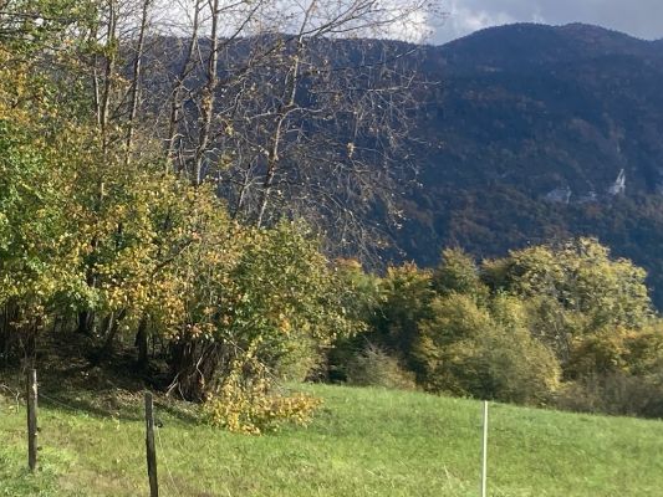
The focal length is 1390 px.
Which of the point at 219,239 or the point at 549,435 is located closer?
the point at 219,239

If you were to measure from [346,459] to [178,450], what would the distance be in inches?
130

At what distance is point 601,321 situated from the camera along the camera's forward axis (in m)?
72.5

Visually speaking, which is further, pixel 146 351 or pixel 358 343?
pixel 358 343

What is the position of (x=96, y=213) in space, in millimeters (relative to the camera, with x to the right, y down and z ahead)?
(-4002, -612, 23553)

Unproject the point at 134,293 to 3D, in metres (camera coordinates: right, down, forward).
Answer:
(-3.28, 0.76, 23.18)

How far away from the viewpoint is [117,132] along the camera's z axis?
2505 centimetres

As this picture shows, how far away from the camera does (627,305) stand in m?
74.4

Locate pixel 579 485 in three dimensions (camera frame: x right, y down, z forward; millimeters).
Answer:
(3892, 3838, 23740)

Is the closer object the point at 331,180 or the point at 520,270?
the point at 331,180

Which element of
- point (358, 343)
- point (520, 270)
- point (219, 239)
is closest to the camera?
point (219, 239)

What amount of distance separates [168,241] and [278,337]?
9.92ft

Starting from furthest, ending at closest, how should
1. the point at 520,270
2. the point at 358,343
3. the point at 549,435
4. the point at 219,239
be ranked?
the point at 520,270 > the point at 358,343 > the point at 549,435 > the point at 219,239

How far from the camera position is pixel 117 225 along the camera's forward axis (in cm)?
2355

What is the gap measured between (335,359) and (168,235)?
30.2 meters

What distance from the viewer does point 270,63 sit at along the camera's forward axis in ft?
90.7

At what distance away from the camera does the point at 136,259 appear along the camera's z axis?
23.1 metres

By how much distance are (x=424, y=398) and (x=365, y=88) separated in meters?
11.5

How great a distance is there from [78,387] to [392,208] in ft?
22.8

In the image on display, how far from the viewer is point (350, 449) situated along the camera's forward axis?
24.1 m

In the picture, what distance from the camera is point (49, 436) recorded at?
63.0 feet

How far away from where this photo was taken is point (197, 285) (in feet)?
81.6

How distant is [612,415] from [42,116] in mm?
23711
